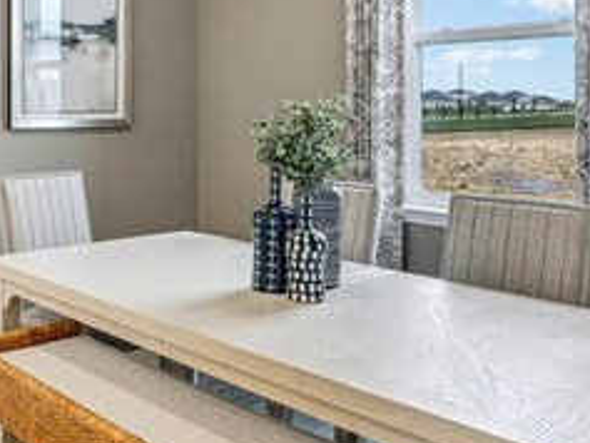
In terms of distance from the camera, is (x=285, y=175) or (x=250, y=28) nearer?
(x=285, y=175)

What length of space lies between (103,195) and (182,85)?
0.84 metres

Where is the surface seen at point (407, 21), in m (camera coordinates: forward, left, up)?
(3.54, -0.49, 0.92)

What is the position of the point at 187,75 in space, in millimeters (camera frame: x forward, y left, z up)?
(4346, 623, 856)

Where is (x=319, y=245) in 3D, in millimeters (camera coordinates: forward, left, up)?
(2195, -53, -58)

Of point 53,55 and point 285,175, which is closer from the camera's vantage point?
point 285,175

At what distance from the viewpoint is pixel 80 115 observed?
3.78m

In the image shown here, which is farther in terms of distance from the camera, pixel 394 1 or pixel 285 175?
pixel 394 1

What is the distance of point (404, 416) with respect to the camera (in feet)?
5.03

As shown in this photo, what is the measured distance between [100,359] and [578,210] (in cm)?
153

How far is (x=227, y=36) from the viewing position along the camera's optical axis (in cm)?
419

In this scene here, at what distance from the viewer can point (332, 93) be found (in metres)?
3.77

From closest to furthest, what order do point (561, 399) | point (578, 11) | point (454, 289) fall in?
point (561, 399), point (454, 289), point (578, 11)

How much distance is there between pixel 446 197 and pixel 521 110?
479 millimetres

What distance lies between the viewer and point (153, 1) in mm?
4102

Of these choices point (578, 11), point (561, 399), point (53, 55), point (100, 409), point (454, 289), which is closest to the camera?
point (561, 399)

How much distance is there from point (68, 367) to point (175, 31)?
255 cm

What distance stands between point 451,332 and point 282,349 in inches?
18.2

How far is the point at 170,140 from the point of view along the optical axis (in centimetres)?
430

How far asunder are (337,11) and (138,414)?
2.39 m

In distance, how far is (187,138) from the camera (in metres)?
4.40

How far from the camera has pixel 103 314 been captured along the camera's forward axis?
6.86 ft

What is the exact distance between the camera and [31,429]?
201cm
